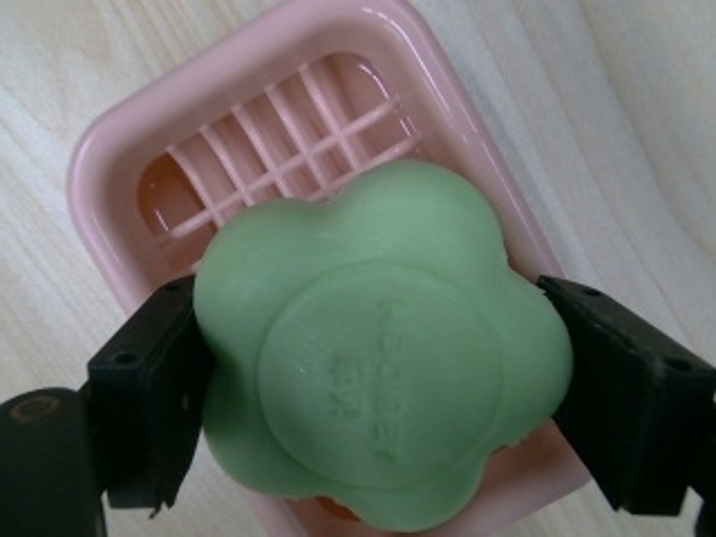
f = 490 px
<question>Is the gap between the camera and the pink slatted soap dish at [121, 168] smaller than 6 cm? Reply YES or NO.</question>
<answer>NO</answer>
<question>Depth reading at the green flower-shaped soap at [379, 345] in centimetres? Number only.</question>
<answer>6.8</answer>
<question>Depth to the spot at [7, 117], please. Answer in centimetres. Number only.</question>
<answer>12.5</answer>
